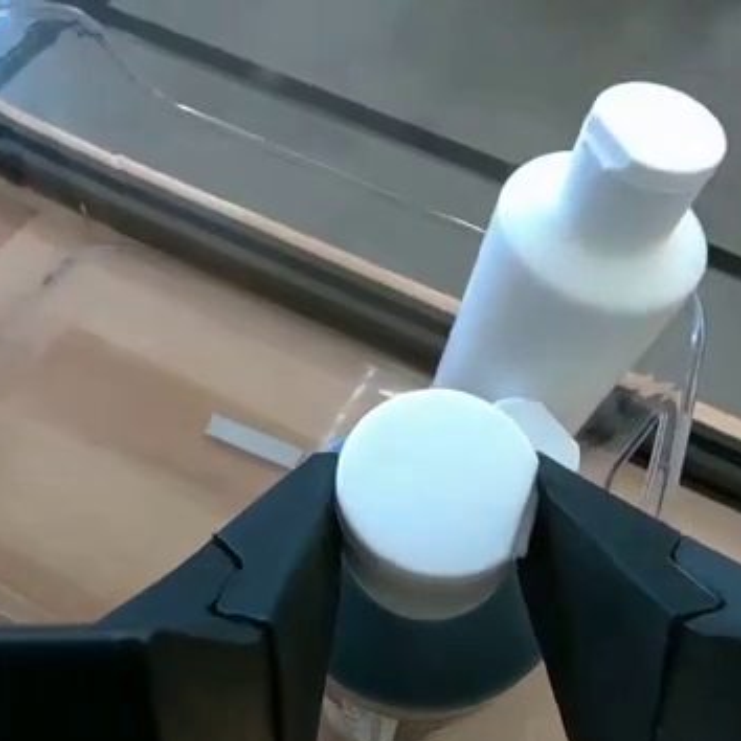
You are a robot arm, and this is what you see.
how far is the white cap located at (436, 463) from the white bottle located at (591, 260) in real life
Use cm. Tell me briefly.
They're about 7.2 centimeters apart.
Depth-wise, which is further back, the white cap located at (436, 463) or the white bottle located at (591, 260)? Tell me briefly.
The white bottle.
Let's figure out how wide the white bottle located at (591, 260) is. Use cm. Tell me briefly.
4.6 centimeters wide.
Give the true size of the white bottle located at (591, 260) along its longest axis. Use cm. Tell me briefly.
About 7.5 centimeters.
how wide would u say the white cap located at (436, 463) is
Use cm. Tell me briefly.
I'd say 2.6 centimeters.
